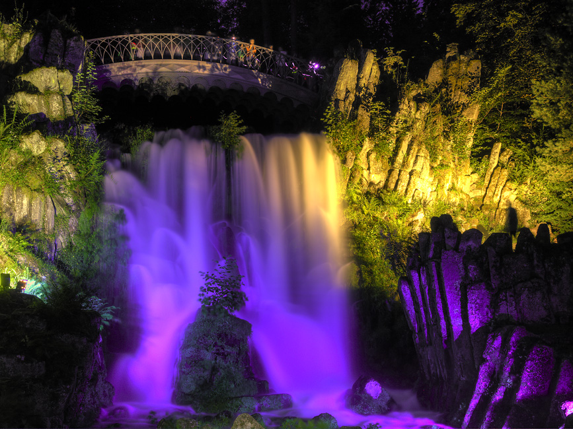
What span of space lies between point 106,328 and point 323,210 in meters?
7.20

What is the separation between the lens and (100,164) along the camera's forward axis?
37.6 ft

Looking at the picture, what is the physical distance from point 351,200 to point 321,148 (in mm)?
2165

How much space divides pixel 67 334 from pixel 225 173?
8131 millimetres

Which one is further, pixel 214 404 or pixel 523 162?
pixel 523 162

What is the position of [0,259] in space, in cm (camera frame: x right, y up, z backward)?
(-553, -86, -871)

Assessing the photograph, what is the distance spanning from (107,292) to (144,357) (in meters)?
1.97

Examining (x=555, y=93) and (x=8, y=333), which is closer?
(x=8, y=333)

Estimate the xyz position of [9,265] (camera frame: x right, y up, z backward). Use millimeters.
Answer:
(-5385, -996, -8776)

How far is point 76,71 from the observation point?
44.9 feet

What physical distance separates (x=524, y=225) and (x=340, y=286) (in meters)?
6.21

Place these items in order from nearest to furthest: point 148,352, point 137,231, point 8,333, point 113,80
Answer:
point 8,333
point 148,352
point 137,231
point 113,80

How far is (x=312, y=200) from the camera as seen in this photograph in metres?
14.5

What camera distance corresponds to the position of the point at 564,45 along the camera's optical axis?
12850 mm

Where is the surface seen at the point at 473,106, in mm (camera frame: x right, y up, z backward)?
(6154, 3559, -15243)

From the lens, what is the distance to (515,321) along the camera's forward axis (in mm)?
8022

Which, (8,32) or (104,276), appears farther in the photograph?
(8,32)

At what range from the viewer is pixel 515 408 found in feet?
22.2

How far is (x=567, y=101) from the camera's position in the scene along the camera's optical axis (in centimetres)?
1252

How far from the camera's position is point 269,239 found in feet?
45.6

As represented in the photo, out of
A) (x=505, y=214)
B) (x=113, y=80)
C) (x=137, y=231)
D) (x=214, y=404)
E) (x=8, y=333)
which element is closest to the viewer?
(x=8, y=333)

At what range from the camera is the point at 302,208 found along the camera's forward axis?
47.6 ft

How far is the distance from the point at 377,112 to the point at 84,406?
12.0m
